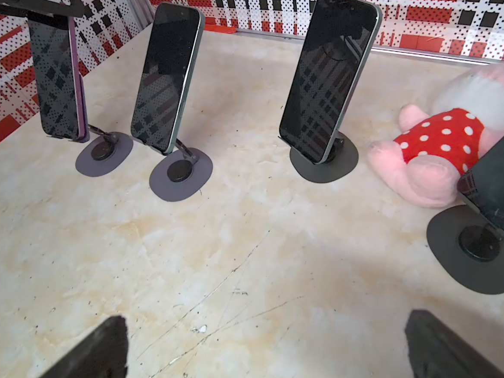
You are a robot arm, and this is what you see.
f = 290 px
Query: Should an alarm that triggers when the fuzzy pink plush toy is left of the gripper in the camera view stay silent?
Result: Yes.
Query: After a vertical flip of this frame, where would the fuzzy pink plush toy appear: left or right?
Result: Right.
